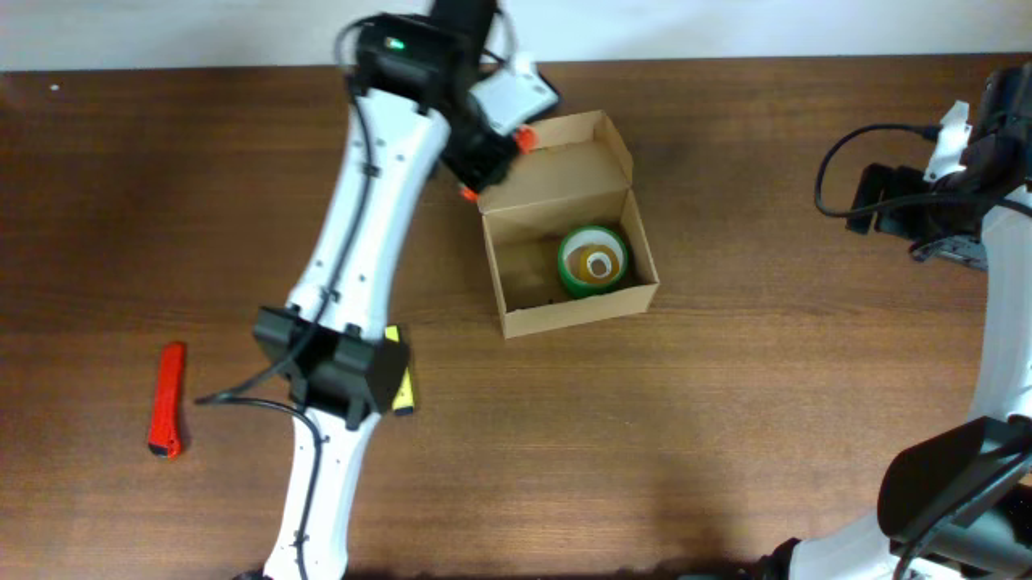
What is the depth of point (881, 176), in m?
0.714
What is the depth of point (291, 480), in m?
0.636
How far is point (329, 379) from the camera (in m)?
0.589
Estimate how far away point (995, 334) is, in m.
0.487
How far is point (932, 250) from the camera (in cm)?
69.4
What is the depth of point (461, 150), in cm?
67.9
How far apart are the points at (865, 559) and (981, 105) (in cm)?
38.4
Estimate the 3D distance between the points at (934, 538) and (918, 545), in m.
0.014
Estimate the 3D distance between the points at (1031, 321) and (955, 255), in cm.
25.4
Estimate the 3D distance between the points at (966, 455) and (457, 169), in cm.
47.4
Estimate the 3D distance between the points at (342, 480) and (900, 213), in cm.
56.5
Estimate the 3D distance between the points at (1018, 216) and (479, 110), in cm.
42.0
